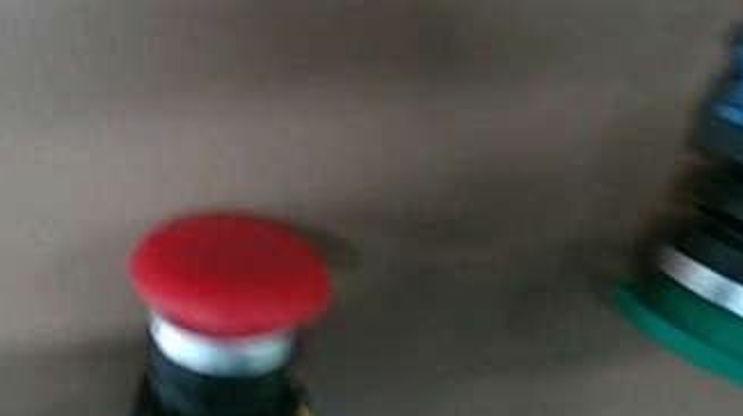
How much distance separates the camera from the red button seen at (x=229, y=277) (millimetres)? approx. 169 mm
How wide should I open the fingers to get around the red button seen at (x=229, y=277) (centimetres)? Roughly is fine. approx. 4 cm
